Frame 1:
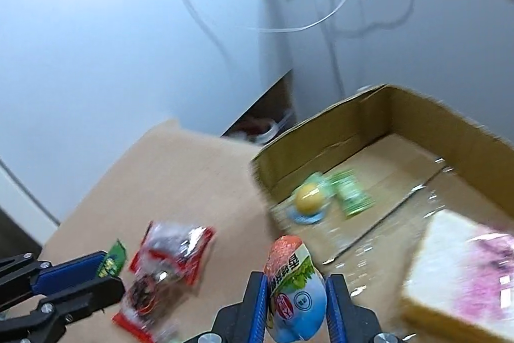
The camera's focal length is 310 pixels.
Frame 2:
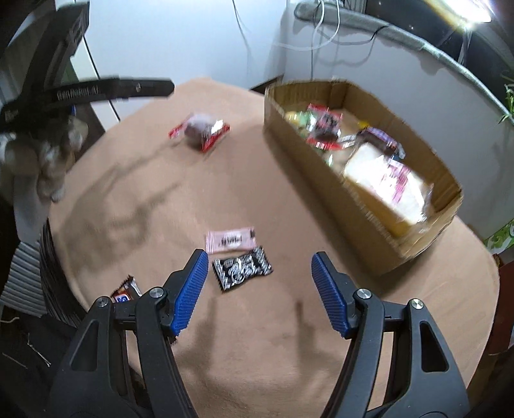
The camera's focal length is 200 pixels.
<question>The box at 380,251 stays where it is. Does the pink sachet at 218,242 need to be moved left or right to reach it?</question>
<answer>Right.</answer>
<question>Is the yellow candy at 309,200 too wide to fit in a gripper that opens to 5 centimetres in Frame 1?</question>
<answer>No.</answer>
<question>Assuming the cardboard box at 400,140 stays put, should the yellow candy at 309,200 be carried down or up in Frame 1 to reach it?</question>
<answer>Up.</answer>
